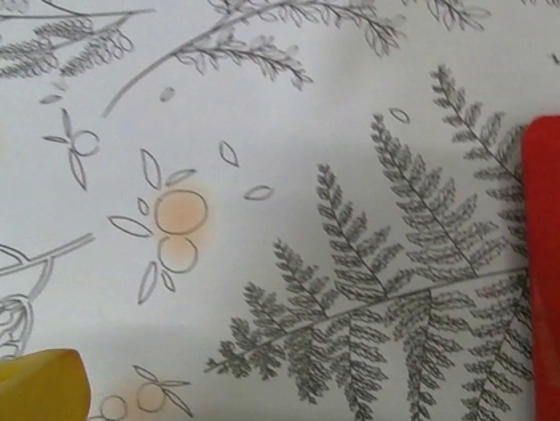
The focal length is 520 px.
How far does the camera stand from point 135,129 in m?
0.132

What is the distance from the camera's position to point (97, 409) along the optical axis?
0.420 feet

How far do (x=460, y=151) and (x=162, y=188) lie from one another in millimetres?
73

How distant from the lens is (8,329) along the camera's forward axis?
0.133 meters

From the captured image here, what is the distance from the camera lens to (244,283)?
126mm

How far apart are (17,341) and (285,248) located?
0.223 ft

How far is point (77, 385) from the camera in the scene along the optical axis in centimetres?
9.9

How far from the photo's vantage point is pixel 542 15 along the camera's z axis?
4.74 inches

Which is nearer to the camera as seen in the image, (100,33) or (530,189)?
(530,189)

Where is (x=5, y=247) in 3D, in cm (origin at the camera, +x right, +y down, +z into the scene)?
(-6.7, 0.9, 13.5)

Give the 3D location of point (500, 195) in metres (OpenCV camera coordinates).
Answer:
(0.053, -0.004, 0.119)

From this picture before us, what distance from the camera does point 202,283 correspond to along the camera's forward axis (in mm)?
127

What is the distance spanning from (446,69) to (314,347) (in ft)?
0.242

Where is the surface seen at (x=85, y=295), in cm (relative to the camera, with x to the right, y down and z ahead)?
(-4.6, 2.0, 13.1)

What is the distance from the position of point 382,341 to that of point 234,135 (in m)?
0.061

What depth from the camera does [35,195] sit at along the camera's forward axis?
0.442 ft

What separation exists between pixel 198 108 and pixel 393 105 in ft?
0.158

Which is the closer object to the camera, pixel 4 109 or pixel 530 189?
pixel 530 189

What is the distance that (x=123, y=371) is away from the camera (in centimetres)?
12.8

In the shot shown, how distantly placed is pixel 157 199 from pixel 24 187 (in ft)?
0.112

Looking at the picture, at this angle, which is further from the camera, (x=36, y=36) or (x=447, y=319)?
(x=36, y=36)
